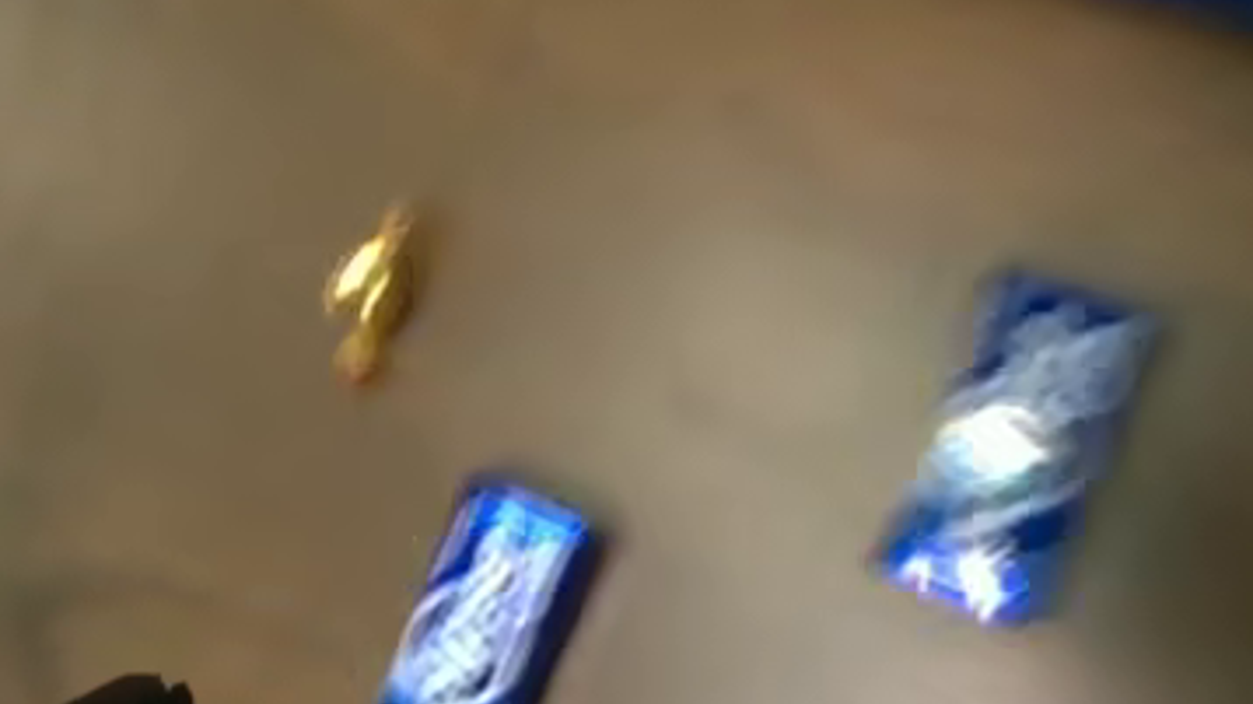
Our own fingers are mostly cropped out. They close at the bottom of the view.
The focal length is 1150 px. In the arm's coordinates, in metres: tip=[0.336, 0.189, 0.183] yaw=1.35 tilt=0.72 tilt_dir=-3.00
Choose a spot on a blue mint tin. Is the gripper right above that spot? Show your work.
Blue mint tin: at (1065, 341)
Where the gripper would land: (965, 600)
Gap right in the image: about 0.023 m
Gap up in the image: about 0.058 m
Image right, in the arm's axes = (cos(yaw), sin(yaw)) = (cos(1.35), sin(1.35)) = (0.219, 0.976)
Image up, in the arm's axes = (-sin(yaw), cos(yaw)) = (-0.976, 0.219)
Move = gap right * image right + gap up * image up = 0.023 * (0.219, 0.976) + 0.058 * (-0.976, 0.219) = (-0.052, 0.035) m
Goal = tip + move = (0.336, 0.189) + (-0.052, 0.035) = (0.284, 0.224) m
Length of the move = sqrt((-0.052)^2 + 0.035^2) = 0.063 m
Lined up (within 0.02 m)? 0.063 >= 0.02, so no
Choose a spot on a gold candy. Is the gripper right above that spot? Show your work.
Gold candy: at (372, 285)
Where the gripper would land: (965, 600)
Gap right in the image: about -0.173 m
Gap up in the image: about 0.082 m
Image right, in the arm's axes = (cos(yaw), sin(yaw)) = (cos(1.35), sin(1.35)) = (0.219, 0.976)
Image up, in the arm's axes = (-sin(yaw), cos(yaw)) = (-0.976, 0.219)
Move = gap right * image right + gap up * image up = -0.173 * (0.219, 0.976) + 0.082 * (-0.976, 0.219) = (-0.118, -0.151) m
Goal = tip + move = (0.336, 0.189) + (-0.118, -0.151) = (0.218, 0.038) m
Length of the move = sqrt((-0.118)^2 + (-0.151)^2) = 0.192 m
Lined up (within 0.02 m)? 0.192 >= 0.02, so no
